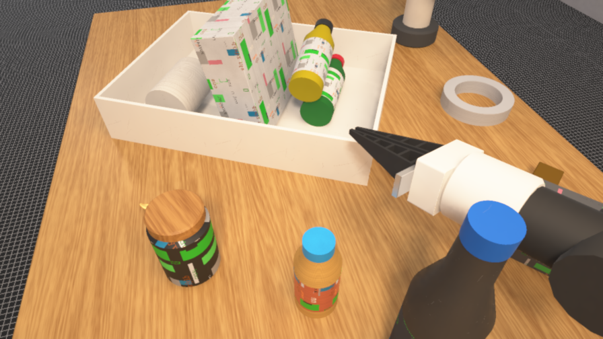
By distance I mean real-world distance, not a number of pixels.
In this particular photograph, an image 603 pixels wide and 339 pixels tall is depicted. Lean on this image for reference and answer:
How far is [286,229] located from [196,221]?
0.469ft

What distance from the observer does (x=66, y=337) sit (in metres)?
0.401

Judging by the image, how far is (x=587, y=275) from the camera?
252 mm

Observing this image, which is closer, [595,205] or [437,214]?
[595,205]

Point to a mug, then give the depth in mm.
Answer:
[181, 87], 580 mm

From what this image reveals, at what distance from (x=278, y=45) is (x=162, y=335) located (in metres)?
0.431

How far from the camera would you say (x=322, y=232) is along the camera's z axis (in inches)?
14.18

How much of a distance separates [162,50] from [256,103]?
26.8 centimetres

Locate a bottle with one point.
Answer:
(329, 97)

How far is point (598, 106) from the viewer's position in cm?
203.6

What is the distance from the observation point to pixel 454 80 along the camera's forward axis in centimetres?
68.6

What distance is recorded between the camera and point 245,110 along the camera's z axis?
0.554m

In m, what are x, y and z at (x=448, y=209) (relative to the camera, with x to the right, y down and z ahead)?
(0.122, 0.033, 0.328)

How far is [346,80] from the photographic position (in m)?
0.725

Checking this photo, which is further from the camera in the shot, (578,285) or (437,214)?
(437,214)

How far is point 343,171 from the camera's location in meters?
0.539

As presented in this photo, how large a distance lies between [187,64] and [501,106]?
498 millimetres

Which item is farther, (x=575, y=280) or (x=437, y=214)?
(x=437, y=214)

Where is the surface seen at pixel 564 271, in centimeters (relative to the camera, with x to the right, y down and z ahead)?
(17.5, 6.8, 26.4)
